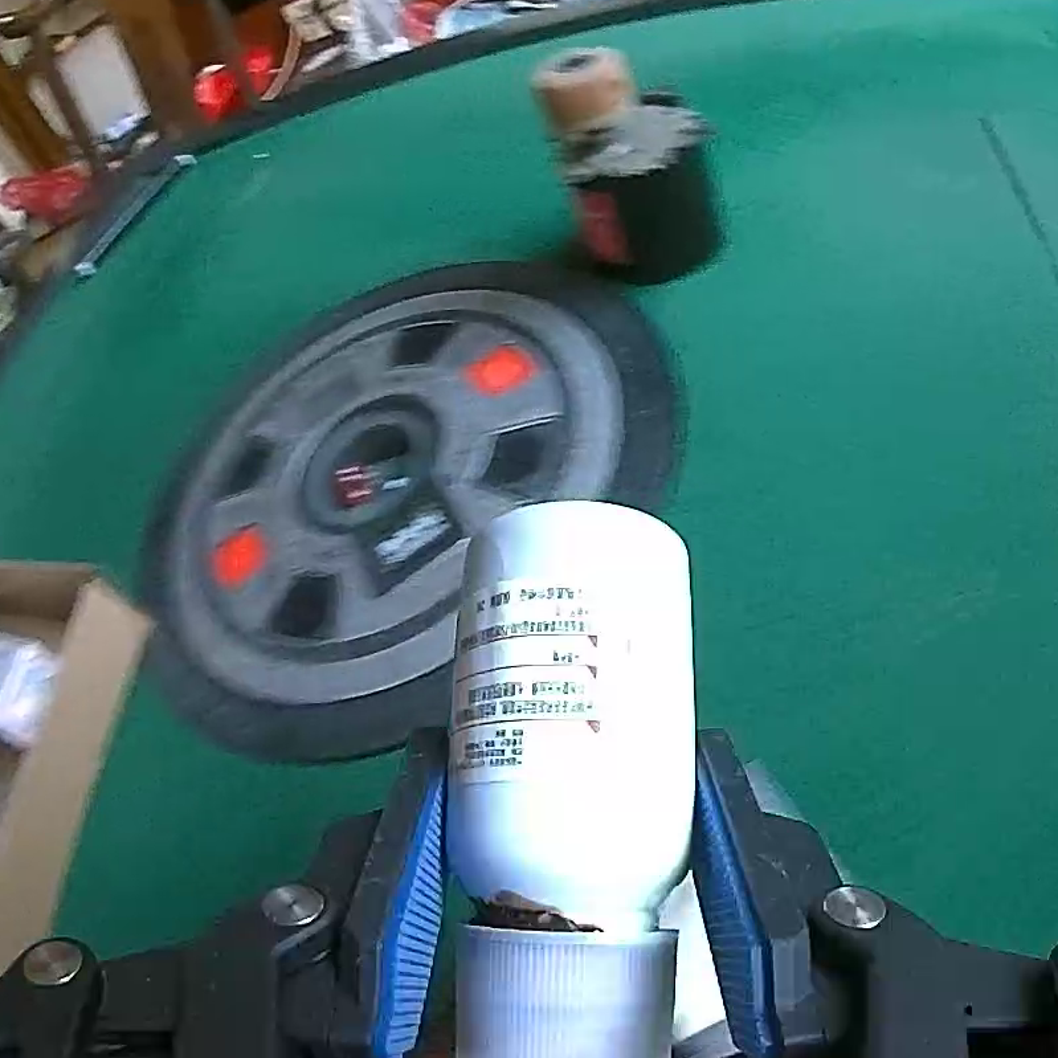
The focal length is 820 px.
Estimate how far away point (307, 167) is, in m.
0.504
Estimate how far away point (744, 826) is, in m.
0.091
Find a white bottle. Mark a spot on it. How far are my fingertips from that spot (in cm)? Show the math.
Where the fingertips would meet: pixel (570, 763), depth: about 12.9 cm
White bottle: pixel (571, 698), depth: about 10.0 cm
Forward = object depth - fingertip depth = 10.0 - 12.9 = -2.9 cm
Right of the fingertips: about 0.0 cm
Down from the fingertips: about -1.7 cm
Straight-line distance = sqrt(forward^2 + right^2 + down^2) = sqrt((-2.9)^2 + 0.0^2 + (-1.7)^2) = 3.4 cm
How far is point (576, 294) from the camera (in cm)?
32.3
